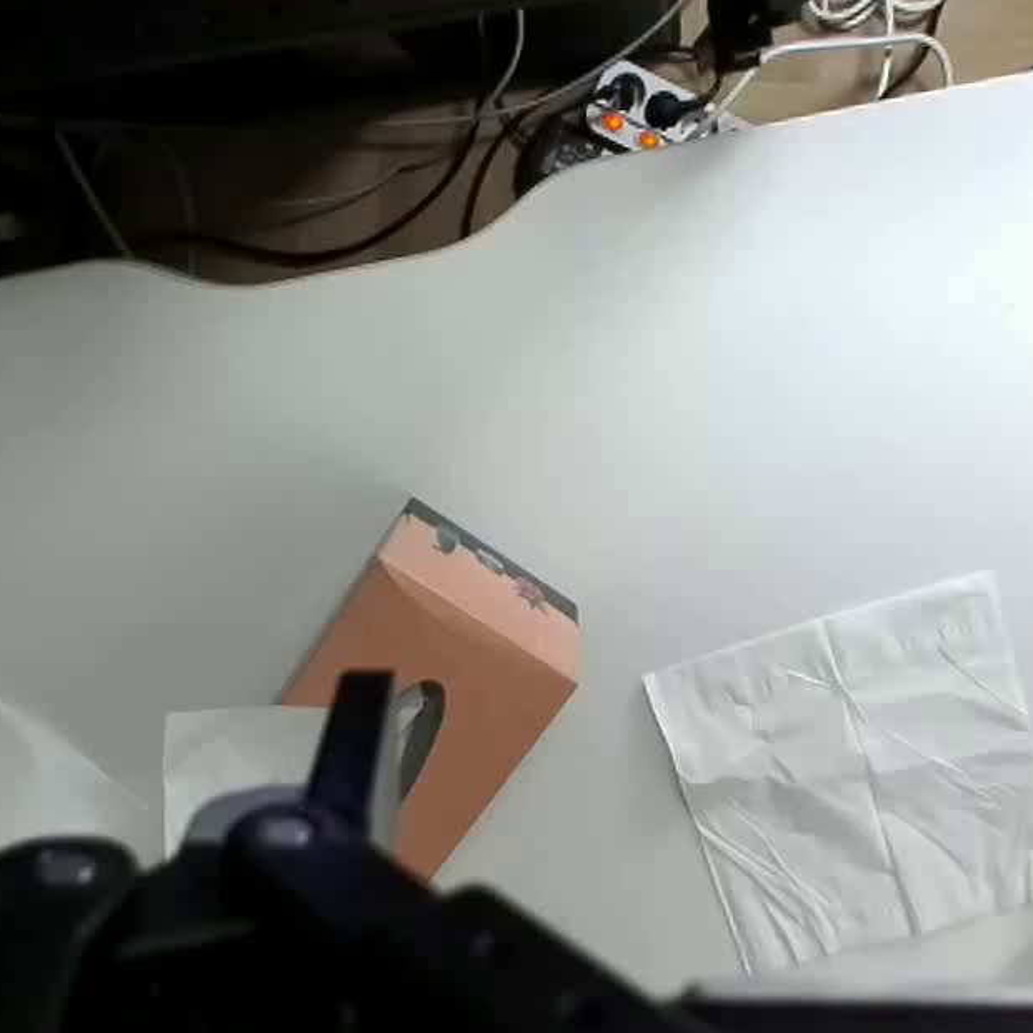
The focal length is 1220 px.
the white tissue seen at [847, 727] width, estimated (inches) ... 8.1
